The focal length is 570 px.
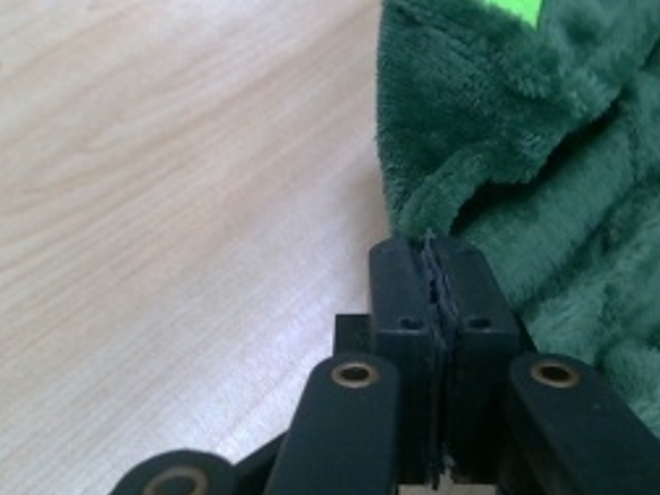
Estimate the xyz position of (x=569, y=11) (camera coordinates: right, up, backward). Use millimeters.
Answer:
(50, 49, -115)

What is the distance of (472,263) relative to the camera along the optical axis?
92 mm

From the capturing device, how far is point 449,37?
0.114 meters

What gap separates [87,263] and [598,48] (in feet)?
0.497

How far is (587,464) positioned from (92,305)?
153 millimetres

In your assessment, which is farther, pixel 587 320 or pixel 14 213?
pixel 14 213

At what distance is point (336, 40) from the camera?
215 millimetres

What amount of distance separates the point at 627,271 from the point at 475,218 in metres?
0.032

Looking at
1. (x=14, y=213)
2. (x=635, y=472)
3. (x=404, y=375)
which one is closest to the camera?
(x=635, y=472)

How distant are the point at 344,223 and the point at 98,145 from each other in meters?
0.087

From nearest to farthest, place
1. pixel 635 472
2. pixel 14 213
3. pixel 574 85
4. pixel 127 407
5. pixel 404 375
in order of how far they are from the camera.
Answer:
pixel 635 472, pixel 404 375, pixel 574 85, pixel 127 407, pixel 14 213

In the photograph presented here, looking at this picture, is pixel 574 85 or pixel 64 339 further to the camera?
pixel 64 339

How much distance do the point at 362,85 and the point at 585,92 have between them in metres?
0.112

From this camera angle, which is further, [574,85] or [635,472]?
[574,85]

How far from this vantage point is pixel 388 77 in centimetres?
12.5

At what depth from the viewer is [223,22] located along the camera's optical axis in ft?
0.712

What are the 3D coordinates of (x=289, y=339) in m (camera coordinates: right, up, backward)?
(-0.012, -0.027, -0.171)

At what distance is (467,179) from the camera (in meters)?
0.112

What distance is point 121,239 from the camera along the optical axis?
0.597ft

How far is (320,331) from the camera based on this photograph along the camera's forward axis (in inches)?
6.76

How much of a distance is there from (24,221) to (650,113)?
18.1cm

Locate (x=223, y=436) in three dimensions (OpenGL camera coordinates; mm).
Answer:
(-29, -53, -160)

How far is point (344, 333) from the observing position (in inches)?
3.55
